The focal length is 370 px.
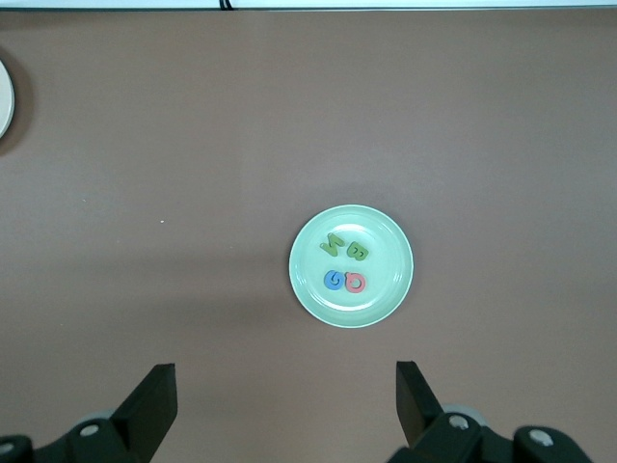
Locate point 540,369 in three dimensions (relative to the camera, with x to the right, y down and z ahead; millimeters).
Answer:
(391, 233, 629)

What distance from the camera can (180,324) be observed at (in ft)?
2.049

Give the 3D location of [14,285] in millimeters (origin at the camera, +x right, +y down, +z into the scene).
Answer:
(-497, 88, 621)

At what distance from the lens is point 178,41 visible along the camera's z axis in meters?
0.600

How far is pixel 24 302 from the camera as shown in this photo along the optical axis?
0.623m

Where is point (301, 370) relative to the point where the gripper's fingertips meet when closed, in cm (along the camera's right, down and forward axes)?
(-0.5, 17.3, 46.5)

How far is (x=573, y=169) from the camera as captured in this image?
2.004 ft

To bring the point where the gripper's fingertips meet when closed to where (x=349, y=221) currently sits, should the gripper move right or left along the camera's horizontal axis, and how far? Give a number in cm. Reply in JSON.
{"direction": "right", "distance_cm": 7.4}

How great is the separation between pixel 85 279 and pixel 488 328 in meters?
0.682

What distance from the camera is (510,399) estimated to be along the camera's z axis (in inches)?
24.87

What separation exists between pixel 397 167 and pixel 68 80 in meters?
0.556

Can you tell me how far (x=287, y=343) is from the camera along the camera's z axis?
0.626 meters

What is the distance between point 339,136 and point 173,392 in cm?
52.2

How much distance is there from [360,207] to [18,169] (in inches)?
22.25

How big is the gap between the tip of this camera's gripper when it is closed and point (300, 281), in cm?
44.4

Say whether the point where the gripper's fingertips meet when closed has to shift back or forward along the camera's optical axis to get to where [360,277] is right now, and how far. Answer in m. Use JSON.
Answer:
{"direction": "forward", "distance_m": 0.449}

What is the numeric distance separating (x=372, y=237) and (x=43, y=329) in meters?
0.575

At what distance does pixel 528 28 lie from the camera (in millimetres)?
599

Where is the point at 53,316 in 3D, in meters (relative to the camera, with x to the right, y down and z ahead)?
(-0.435, 0.142, 0.624)

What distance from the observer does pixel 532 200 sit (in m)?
0.613

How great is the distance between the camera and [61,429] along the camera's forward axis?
63.6 centimetres

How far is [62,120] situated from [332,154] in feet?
1.466
